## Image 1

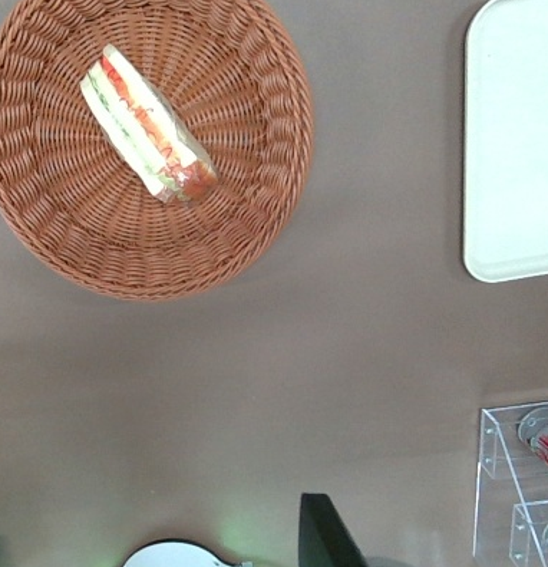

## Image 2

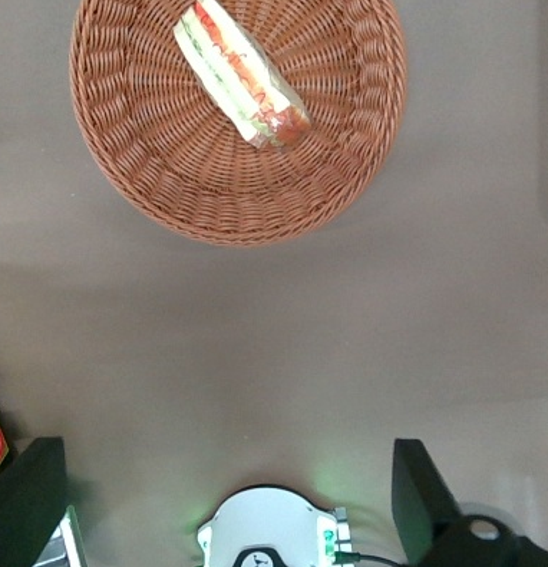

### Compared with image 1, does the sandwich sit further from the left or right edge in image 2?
Left

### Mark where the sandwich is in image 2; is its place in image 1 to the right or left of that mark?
Left

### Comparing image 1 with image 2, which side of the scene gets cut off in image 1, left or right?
Left

